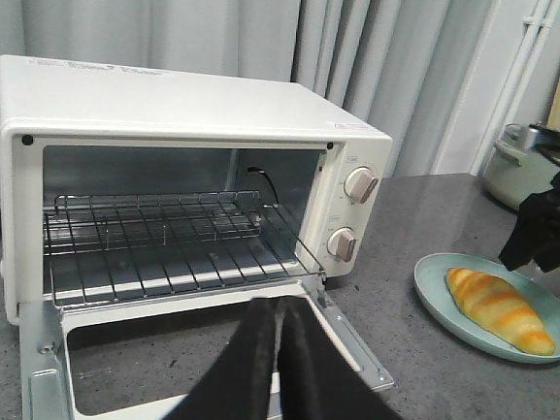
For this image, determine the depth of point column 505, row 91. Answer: ~104 centimeters
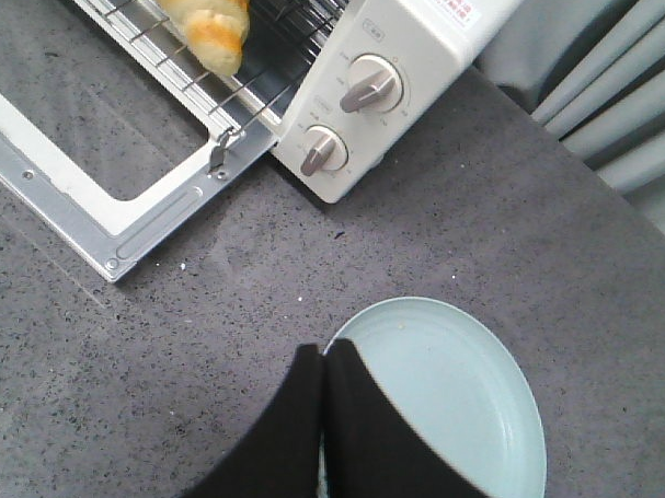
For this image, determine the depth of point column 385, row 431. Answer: ~8 centimeters
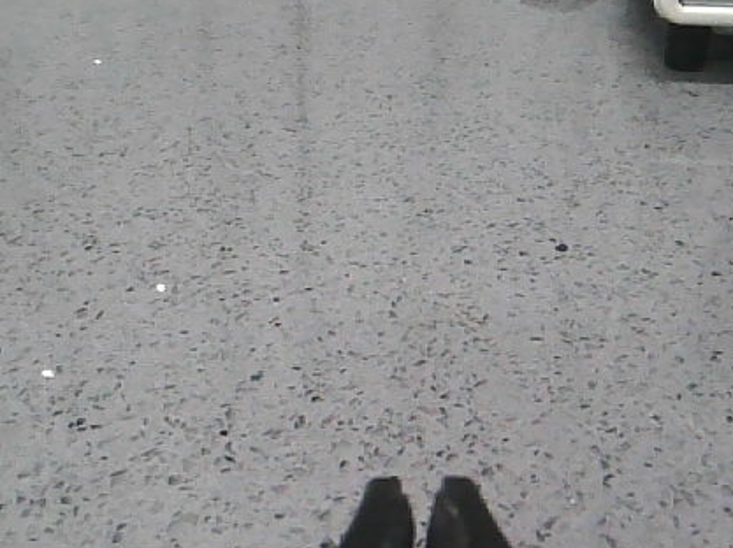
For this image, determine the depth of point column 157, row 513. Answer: ~18 centimeters
